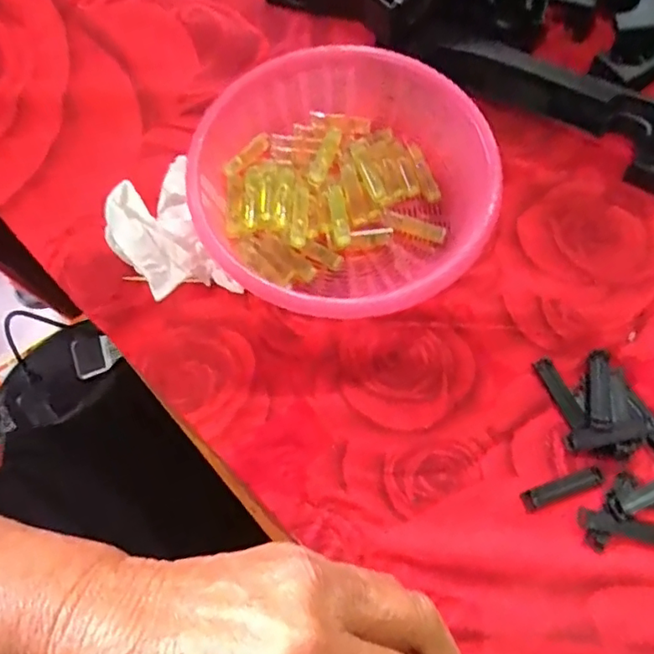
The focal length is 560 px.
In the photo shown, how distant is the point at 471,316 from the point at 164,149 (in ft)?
0.753

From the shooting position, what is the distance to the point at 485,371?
0.322 metres

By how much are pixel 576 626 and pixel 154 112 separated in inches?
15.30

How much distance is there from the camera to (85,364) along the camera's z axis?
66.6cm

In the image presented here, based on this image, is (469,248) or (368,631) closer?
(368,631)

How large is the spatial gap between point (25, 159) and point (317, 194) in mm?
195

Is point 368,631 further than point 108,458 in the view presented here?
No

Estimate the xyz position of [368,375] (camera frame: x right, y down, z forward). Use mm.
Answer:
(24, 27, 320)

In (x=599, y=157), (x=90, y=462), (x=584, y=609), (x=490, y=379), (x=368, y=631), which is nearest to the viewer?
(x=368, y=631)

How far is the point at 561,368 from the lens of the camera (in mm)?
323

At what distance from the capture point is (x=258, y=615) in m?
0.189

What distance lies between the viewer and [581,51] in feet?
1.303

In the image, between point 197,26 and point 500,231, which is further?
point 197,26

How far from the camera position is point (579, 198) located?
362 millimetres

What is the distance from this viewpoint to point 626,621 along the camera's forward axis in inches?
10.83

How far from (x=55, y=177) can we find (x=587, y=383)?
352 millimetres

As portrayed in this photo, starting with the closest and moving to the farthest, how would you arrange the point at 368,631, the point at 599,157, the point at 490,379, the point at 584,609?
1. the point at 368,631
2. the point at 584,609
3. the point at 490,379
4. the point at 599,157

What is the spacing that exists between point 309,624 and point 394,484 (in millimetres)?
127

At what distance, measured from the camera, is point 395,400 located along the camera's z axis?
0.317m

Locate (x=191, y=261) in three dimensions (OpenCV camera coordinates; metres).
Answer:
(-0.074, -0.036, 0.311)

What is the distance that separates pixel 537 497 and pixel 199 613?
187mm

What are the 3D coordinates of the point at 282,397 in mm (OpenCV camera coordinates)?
(-25, 39, 318)

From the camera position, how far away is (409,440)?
1.018 feet
